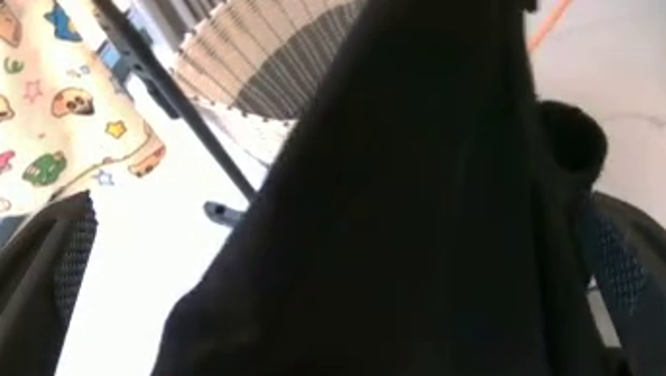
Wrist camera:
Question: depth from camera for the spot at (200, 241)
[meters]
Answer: around 1.37 m

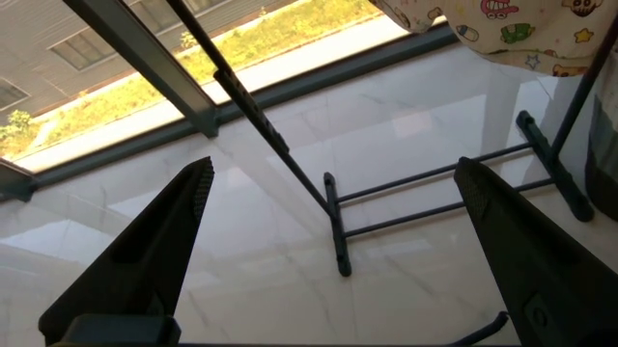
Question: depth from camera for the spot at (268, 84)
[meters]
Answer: around 1.61 m

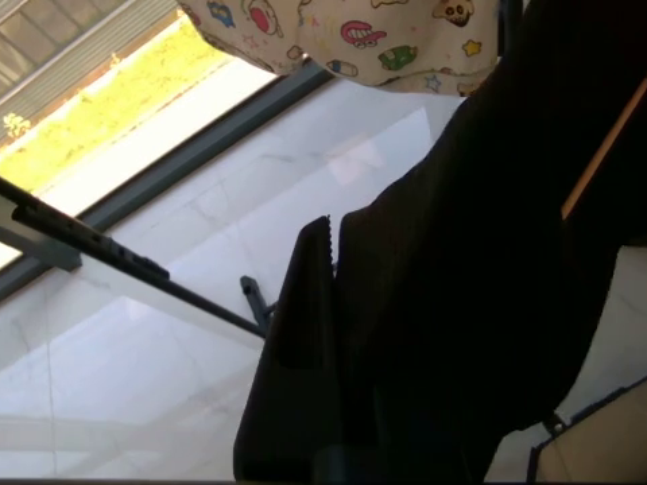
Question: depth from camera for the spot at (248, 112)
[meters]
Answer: around 1.51 m

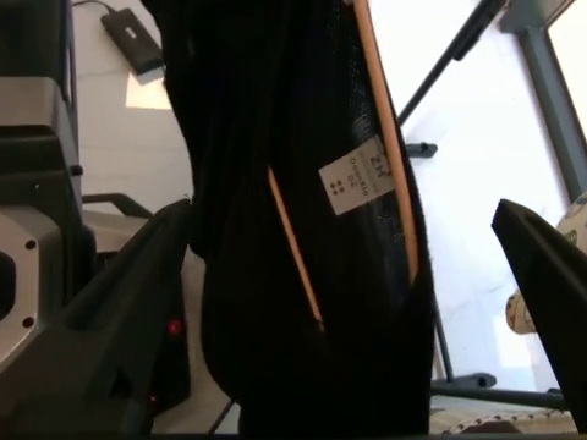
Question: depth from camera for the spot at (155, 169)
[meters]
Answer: around 1.10 m

